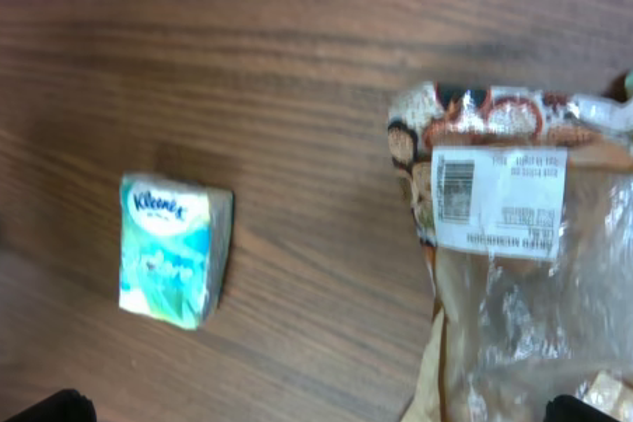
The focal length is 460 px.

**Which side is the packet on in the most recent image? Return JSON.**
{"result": "left"}

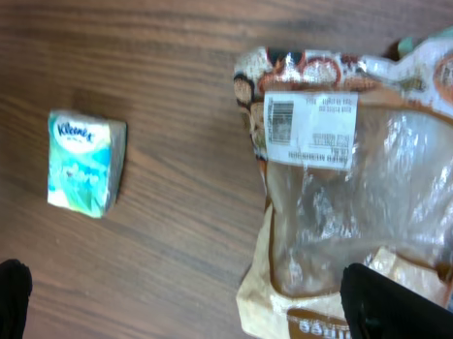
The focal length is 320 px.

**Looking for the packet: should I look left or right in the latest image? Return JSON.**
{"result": "left"}

